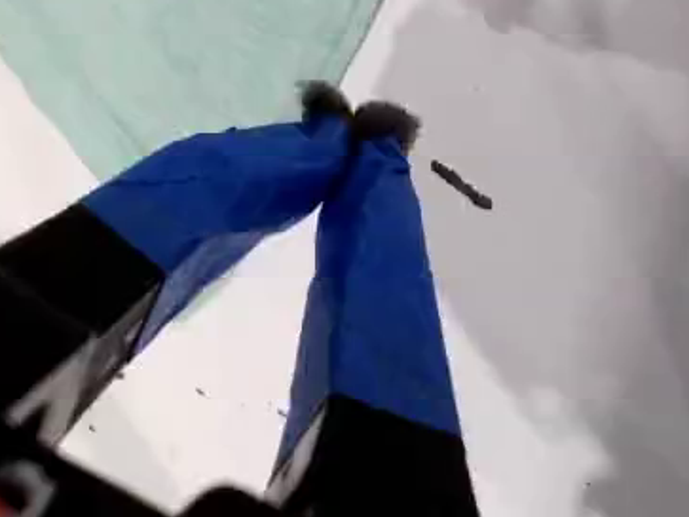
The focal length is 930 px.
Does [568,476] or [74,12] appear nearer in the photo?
[568,476]

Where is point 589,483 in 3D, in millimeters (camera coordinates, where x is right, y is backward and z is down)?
(54, -208, 49)

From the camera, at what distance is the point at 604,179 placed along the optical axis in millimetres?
182

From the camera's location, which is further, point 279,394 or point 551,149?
point 279,394

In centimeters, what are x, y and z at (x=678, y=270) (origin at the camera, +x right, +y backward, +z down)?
(6.3, -17.8, 0.2)

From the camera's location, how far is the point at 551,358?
204mm

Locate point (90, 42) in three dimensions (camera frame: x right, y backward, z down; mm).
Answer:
(-77, -280, -66)

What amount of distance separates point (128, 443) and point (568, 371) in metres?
0.197

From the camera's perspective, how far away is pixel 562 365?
20.3 centimetres

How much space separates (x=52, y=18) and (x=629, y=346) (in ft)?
0.665

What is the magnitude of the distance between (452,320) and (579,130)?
0.193ft

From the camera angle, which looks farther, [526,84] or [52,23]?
[52,23]

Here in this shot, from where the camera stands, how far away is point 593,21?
0.173 meters

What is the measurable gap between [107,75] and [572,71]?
0.506 feet

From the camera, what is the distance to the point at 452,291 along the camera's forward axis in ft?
0.714

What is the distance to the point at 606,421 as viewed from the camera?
200 mm

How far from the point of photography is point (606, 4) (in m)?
0.171

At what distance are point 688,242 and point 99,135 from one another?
0.618 ft

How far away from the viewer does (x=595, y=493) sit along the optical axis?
20.9cm

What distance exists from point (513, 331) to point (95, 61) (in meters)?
0.154

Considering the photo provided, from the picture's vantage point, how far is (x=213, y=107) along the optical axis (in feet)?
0.822
